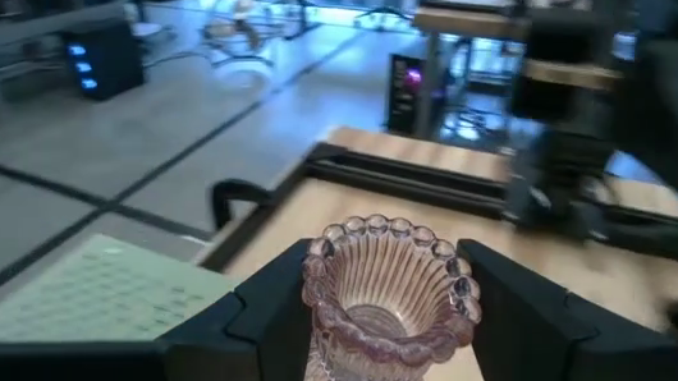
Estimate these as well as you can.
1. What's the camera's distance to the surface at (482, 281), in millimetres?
approx. 87mm
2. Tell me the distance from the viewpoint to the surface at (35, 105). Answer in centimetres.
approx. 349.7cm
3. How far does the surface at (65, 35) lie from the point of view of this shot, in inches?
approx. 131.7in
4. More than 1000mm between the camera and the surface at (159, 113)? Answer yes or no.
yes
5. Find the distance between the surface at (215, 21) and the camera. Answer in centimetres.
approx. 428.6cm
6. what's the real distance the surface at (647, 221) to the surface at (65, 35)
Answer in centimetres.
approx. 403.8cm
